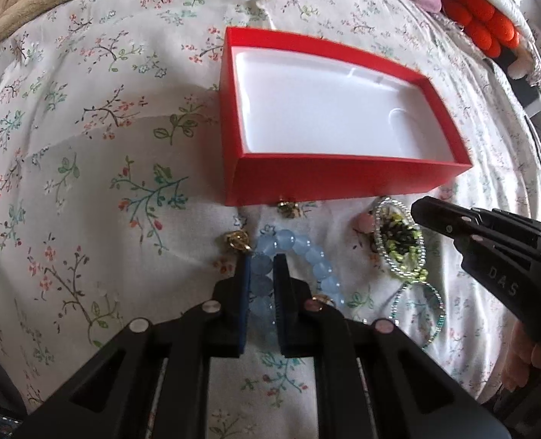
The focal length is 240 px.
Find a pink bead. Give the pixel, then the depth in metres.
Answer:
(363,224), 0.151 metres

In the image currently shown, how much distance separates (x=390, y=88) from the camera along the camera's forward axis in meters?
0.148

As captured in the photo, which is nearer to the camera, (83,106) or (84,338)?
(84,338)

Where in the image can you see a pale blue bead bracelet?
(319, 263)

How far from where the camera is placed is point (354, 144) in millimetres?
121

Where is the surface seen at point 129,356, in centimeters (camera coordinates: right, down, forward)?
(-4.1, 4.2, 5.2)

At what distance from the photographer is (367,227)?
0.150 metres

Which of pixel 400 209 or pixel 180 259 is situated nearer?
pixel 180 259

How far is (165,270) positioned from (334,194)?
0.107 meters

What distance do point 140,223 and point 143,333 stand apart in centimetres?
6.8

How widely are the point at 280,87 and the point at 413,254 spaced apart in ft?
0.500

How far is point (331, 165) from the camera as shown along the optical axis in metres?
0.097

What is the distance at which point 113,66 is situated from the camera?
128mm

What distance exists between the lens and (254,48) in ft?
0.377

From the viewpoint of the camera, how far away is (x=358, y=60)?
0.133 metres

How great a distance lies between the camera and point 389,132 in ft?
0.449

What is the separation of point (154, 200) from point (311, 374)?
13.9 cm

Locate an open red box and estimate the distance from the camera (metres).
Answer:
(346, 186), 0.128 metres

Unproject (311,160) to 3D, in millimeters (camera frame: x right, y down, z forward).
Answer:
(16, -23, 90)
